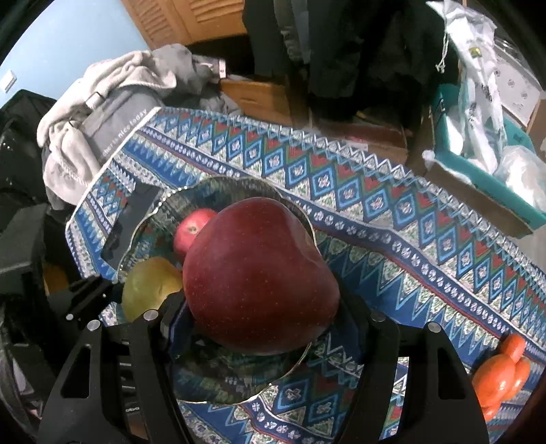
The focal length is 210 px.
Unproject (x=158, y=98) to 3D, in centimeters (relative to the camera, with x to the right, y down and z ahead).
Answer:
(-28.7, -33.2, 45.0)

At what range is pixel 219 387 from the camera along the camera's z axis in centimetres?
17.1

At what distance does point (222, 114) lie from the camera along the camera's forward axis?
1.112 ft

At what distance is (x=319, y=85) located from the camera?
36.9 cm

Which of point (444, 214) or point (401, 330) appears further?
point (444, 214)

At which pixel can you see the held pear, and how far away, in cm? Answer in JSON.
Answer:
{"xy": [150, 287], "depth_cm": 12.8}

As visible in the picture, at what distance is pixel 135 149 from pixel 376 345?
1.607ft

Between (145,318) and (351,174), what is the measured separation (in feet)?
0.806

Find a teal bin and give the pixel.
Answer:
(484, 177)

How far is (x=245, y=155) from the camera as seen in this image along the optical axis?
29.4 cm

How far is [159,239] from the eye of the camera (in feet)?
0.914

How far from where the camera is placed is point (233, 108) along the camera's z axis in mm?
787

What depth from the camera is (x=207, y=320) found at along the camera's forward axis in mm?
70

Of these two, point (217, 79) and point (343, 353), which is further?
point (217, 79)

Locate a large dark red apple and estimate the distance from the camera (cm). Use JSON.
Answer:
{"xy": [259, 273], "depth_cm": 6.3}

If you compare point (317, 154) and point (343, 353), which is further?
point (317, 154)

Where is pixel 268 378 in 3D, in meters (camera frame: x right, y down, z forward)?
(0.004, 0.149, 0.158)

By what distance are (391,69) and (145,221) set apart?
554 mm

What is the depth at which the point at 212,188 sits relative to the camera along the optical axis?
0.263 m

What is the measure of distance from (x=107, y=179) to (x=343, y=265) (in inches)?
19.09

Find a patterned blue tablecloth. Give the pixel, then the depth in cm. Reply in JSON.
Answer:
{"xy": [392, 222], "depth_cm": 17.9}
